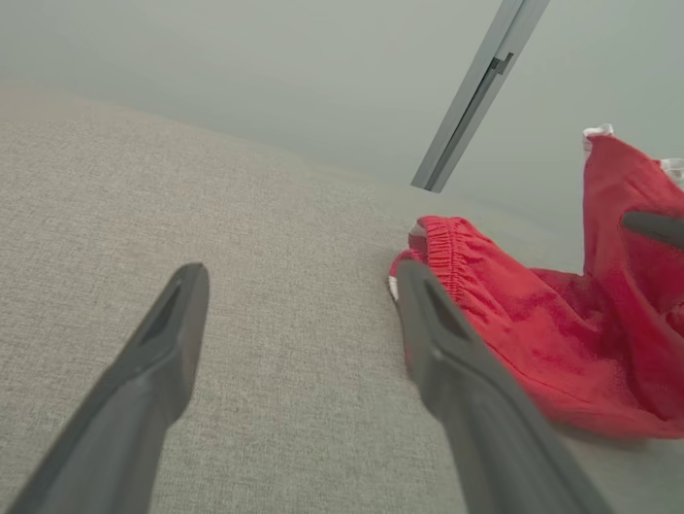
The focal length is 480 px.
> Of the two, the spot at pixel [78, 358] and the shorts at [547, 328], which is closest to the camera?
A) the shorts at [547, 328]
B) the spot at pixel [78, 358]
B
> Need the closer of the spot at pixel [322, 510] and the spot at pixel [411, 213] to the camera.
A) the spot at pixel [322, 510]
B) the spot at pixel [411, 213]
A
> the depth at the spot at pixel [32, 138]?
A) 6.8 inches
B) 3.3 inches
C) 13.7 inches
C
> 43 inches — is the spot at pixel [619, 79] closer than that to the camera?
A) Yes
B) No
A
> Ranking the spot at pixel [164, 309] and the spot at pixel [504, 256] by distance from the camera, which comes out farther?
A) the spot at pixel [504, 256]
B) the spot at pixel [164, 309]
A
